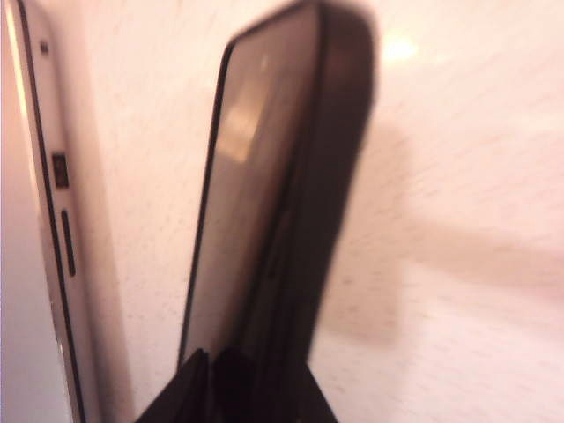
[INFO] lateral move to align with the phone at <32, 46>: 8.4 cm left.
[INFO] the phone at <32, 46> up/down offset (gripper frame): 5.7 cm up.
[INFO] forward gripper travel left to the phone at <32, 46>: 8.9 cm.
